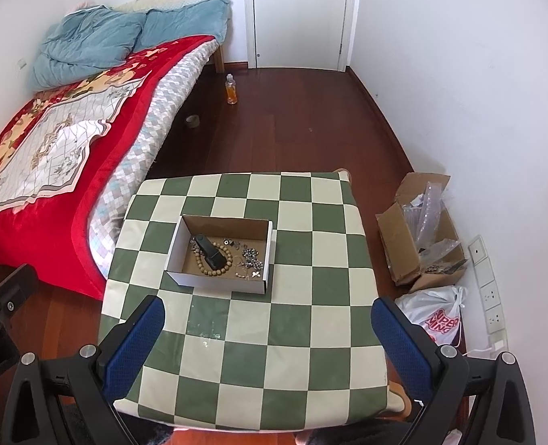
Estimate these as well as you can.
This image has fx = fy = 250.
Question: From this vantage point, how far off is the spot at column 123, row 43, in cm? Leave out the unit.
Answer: 121.1

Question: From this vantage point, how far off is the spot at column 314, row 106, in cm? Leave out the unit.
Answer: 165.3

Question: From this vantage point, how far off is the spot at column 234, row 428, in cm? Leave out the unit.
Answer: 31.4

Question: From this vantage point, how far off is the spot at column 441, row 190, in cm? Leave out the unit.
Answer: 86.7

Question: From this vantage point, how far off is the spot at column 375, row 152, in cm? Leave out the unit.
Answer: 138.8

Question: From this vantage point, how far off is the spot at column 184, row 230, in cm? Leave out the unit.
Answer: 48.4

